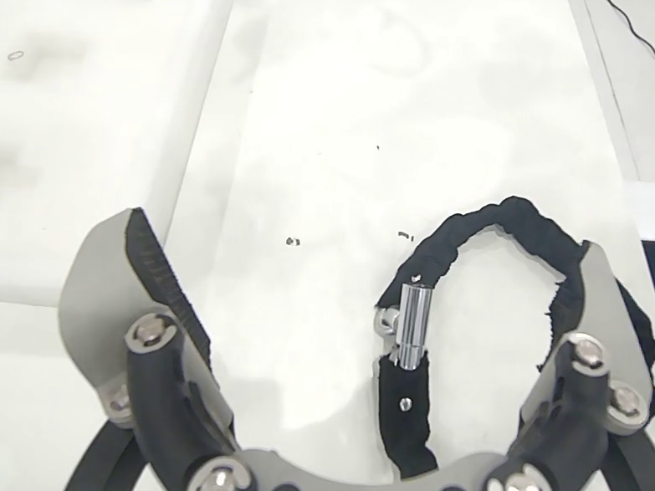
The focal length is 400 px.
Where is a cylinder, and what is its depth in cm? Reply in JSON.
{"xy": [412, 326], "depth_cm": 22.9}
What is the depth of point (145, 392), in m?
0.075
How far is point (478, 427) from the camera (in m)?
0.246
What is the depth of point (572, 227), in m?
0.327
